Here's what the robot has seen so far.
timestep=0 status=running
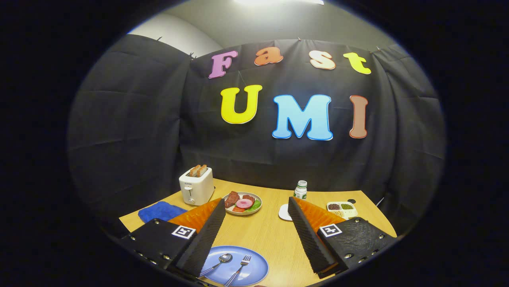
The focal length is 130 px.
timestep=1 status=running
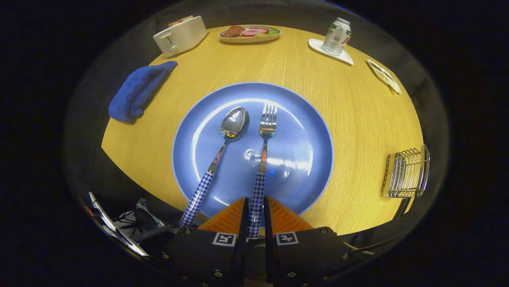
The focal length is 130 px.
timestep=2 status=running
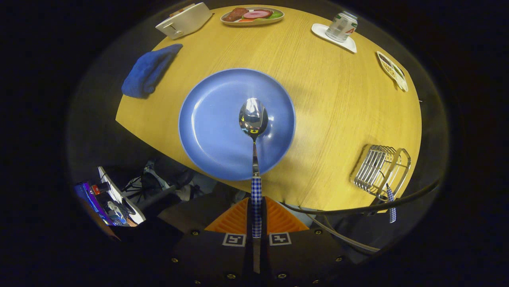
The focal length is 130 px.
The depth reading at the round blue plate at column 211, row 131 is 0.23 meters.
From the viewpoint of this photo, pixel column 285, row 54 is 0.20 meters away.
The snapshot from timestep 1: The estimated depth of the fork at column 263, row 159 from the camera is 0.16 meters.
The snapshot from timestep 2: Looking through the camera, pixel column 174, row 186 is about 0.63 meters away.
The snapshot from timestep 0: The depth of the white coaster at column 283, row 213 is 0.52 meters.
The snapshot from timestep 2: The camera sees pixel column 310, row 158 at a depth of 0.22 meters.
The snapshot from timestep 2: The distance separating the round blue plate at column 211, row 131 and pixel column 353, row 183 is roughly 0.30 meters.
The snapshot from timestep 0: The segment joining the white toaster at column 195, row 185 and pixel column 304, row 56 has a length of 1.08 meters.
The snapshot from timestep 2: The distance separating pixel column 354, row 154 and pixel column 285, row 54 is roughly 0.28 meters.
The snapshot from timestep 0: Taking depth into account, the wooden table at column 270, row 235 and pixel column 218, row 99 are 0.97 meters apart.
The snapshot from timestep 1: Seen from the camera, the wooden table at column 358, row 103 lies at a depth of 0.19 meters.
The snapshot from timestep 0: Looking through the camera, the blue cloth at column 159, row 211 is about 0.35 meters away.
